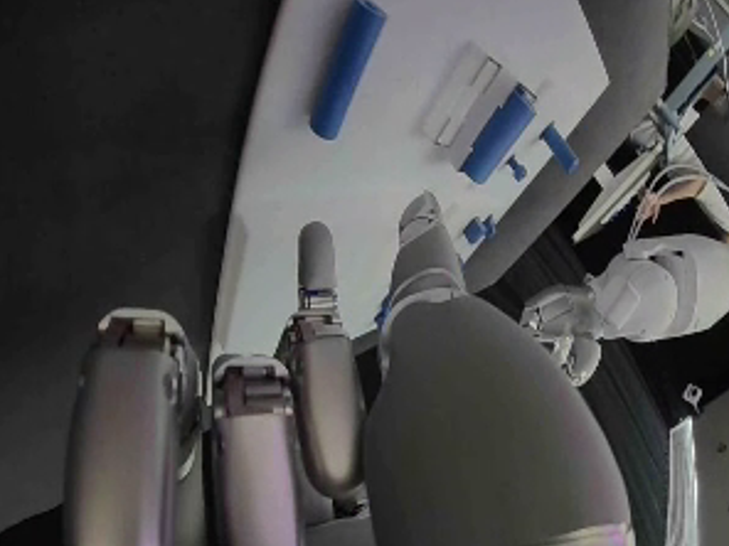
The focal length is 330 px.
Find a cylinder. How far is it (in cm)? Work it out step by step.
Pixel: (360, 33)
Endpoints: (318, 137), (372, 4)
Size in pixels = sqrt((372 - 318)^2 + (137 - 4)^2) = 144 px
Actual size: about 4.9 cm
Depth = focal length * actual size / size in pixels = 330 * 4.9 / 144 = 11.2 cm
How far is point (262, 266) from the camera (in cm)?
20.0
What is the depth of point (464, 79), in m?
0.17
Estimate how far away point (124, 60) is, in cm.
7.5
